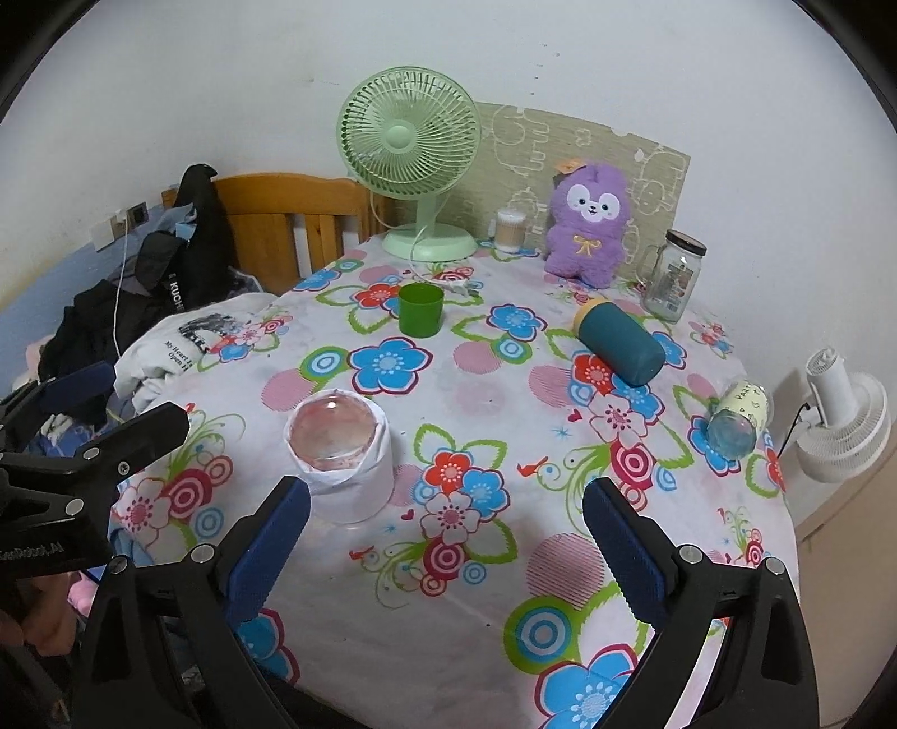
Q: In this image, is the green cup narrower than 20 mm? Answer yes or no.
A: No.
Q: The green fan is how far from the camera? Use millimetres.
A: The depth of the green fan is 410 mm.
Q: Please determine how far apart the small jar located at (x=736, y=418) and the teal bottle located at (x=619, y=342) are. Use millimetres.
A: Taking depth into account, the small jar and the teal bottle are 155 mm apart.
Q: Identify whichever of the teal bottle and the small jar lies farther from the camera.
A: Between the teal bottle and the small jar, the more distant from the lens is the teal bottle.
